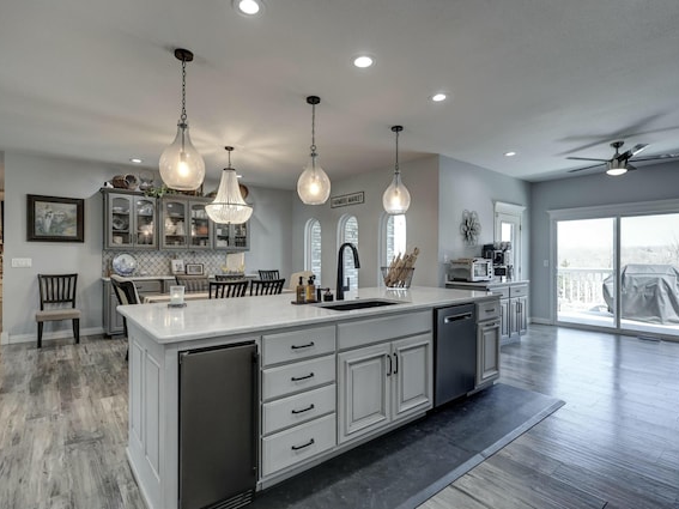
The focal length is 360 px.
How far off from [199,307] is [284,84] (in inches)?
74.0

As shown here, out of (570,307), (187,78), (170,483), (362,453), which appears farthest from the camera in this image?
(570,307)

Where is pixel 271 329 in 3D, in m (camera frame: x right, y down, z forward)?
(-0.35, 0.39, 1.83)

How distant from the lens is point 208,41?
2.27 metres

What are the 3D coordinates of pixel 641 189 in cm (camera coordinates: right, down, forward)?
(473, -102, 573)

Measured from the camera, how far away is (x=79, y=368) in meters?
3.87

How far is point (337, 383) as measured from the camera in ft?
6.95

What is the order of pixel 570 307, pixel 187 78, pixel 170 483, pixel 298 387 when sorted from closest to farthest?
pixel 170 483, pixel 298 387, pixel 187 78, pixel 570 307

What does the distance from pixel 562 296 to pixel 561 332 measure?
2.97 ft

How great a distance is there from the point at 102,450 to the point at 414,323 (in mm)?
2253

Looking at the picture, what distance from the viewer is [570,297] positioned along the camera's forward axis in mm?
6564

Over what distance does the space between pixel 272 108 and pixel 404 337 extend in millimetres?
2394

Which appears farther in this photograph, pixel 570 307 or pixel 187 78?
pixel 570 307

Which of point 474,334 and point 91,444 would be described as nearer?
point 91,444

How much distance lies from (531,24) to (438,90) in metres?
0.94

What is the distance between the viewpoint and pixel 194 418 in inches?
62.4

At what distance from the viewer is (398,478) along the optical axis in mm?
2050

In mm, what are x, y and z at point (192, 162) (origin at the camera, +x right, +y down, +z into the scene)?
(-1068, -667, 2555)

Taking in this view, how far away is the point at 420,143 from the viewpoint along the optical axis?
176 inches

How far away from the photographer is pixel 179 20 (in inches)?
81.6

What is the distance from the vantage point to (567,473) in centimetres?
213

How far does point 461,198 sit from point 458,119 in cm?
187
